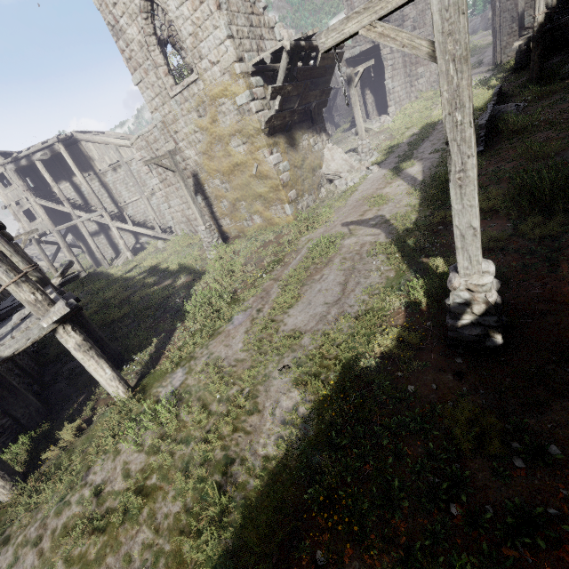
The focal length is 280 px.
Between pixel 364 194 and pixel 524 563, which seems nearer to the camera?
pixel 524 563

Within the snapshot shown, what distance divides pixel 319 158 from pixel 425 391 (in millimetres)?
13840

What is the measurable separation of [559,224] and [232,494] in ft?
26.1

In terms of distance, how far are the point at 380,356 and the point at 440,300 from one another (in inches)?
68.2

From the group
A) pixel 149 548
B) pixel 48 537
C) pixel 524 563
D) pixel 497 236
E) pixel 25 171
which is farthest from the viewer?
pixel 25 171

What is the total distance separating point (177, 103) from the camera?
13.0m

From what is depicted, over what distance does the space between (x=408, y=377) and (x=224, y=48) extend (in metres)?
12.6

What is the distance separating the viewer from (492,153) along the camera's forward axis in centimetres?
1056

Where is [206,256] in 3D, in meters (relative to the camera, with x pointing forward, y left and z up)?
(15.24, 4.17, 1.50)

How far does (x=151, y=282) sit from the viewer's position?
15188 mm

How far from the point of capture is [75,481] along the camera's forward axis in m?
5.13

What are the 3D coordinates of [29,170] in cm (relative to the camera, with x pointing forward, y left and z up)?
(2303, 2062, 925)

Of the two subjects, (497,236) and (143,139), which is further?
(143,139)

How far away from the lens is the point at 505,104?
556 inches

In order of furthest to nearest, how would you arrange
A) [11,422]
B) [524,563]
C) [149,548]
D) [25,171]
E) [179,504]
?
[25,171], [11,422], [179,504], [149,548], [524,563]

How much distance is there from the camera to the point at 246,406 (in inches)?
200

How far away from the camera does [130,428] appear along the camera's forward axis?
17.7ft

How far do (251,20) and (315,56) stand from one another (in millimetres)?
2866

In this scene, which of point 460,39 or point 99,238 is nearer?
point 460,39

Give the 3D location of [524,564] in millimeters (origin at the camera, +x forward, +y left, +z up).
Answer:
(2527, -2128, -2492)

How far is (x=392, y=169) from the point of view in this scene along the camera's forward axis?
1354 cm

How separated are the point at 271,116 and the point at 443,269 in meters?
9.14

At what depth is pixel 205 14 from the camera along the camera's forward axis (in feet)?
33.5
